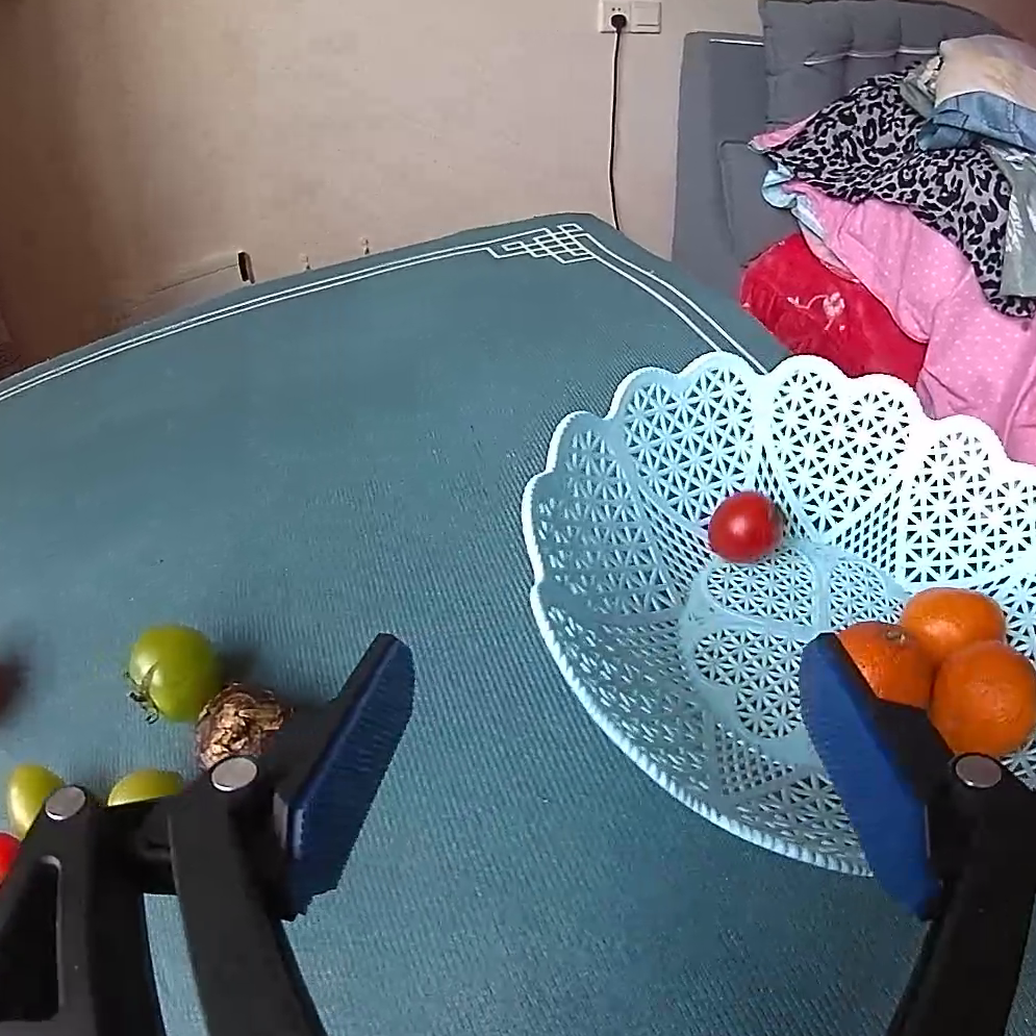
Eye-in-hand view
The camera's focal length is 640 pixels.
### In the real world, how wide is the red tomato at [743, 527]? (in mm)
I'd put it at 28 mm.

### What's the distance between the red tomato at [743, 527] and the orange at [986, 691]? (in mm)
~105 mm

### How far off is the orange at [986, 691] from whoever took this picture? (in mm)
Close to 159 mm.

